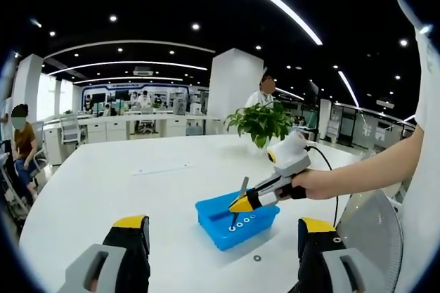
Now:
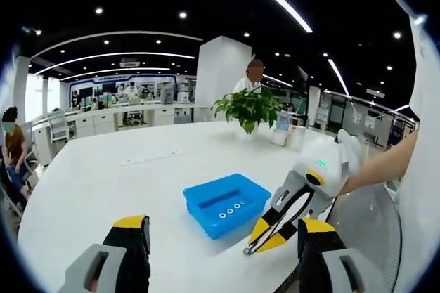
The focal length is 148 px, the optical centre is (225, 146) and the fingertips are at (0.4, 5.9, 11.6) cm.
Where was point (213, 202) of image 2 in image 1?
[223, 215]
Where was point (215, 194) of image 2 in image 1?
[226, 208]
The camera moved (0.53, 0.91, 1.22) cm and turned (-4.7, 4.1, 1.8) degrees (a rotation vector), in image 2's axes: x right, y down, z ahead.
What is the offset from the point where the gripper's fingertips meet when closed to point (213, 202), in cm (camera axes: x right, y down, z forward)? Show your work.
Match in image 1: (223, 215)
Lens distortion: small
With the camera's turn undone = (223, 215) rotated by (4.7, -4.1, -1.8) degrees = (215, 201)
Disparity in x = 215 − 213 = 2 px, too small to triangulate
Estimated depth ≈ 34.6 cm
Right of the camera ≈ -3.0 cm
Down from the camera ≈ 13.7 cm
Offset = (right, down, depth) − fingertips = (-3.0, 13.7, 34.6) − (0.4, 5.9, 11.6) = (-3.4, 7.8, 23.0) cm
Would the fingertips close on that exact spot? no
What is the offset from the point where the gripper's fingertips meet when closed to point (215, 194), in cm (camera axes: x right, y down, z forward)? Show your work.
Match in image 1: (226, 208)
Lens distortion: small
With the camera's turn undone = (226, 208) rotated by (4.7, -4.1, -1.8) degrees = (217, 194)
Disparity in x = 217 − 215 = 2 px, too small to triangulate
Estimated depth ≈ 36.1 cm
Right of the camera ≈ -2.5 cm
Down from the camera ≈ 12.2 cm
Offset = (right, down, depth) − fingertips = (-2.5, 12.2, 36.1) − (0.4, 5.9, 11.6) = (-2.9, 6.3, 24.5) cm
Would the fingertips close on that exact spot? no
